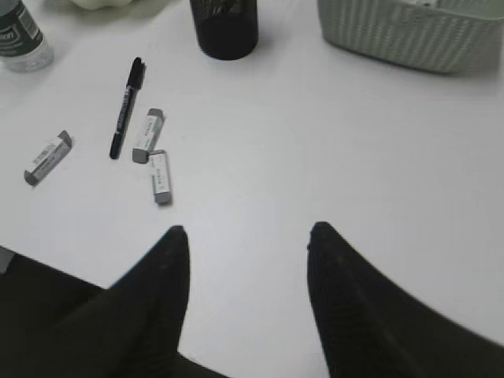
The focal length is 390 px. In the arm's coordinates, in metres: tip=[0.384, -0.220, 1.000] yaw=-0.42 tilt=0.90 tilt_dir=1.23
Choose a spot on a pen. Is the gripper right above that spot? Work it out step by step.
Pen: at (124, 106)
Spot straight below the gripper: (270, 326)
Offset right in the picture ~ -0.148 m
Offset up in the picture ~ 0.222 m
Picture right, in the arm's axes = (cos(yaw), sin(yaw)) = (cos(-0.42), sin(-0.42)) = (0.913, -0.408)
Picture up, in the arm's axes = (-sin(yaw), cos(yaw)) = (0.408, 0.913)
Move = offset right * picture right + offset up * picture up = -0.148 * (0.913, -0.408) + 0.222 * (0.408, 0.913) = (-0.045, 0.263) m
Goal = tip + move = (0.384, -0.220) + (-0.045, 0.263) = (0.339, 0.043) m
Distance to move = sqrt((-0.045)**2 + 0.263**2) = 0.267 m
Lined up (within 0.02 m)? 0.267 >= 0.02, so no
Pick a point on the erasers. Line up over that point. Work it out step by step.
Erasers: at (159, 177)
Spot straight below the gripper: (270, 326)
Offset right in the picture ~ -0.101 m
Offset up in the picture ~ 0.133 m
Picture right, in the arm's axes = (cos(yaw), sin(yaw)) = (cos(-0.42), sin(-0.42)) = (0.913, -0.408)
Picture up, in the arm's axes = (-sin(yaw), cos(yaw)) = (0.408, 0.913)
Move = offset right * picture right + offset up * picture up = -0.101 * (0.913, -0.408) + 0.133 * (0.408, 0.913) = (-0.038, 0.163) m
Goal = tip + move = (0.384, -0.220) + (-0.038, 0.163) = (0.346, -0.057) m
Distance to move = sqrt((-0.038)**2 + 0.163**2) = 0.167 m
Lined up before moving (within 0.02 m)? 0.167 >= 0.02, so no
